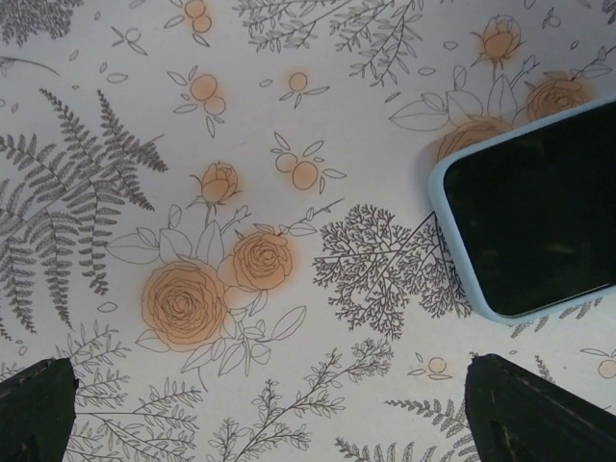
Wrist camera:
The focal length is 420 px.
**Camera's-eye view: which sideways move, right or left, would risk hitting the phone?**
right

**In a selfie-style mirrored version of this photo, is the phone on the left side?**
yes

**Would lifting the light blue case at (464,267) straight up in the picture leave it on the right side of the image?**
yes

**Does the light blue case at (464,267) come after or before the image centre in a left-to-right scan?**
after

